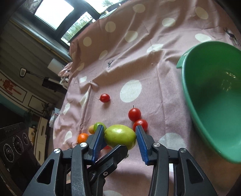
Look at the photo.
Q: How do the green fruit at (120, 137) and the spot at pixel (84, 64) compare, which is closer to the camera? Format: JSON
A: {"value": "green fruit at (120, 137)"}
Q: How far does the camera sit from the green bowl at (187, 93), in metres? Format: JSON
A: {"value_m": 0.088}
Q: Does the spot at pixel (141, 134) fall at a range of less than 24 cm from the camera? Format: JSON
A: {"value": true}
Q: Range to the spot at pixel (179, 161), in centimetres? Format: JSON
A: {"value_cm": 5.6}
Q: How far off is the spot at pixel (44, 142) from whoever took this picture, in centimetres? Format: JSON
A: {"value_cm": 136.2}
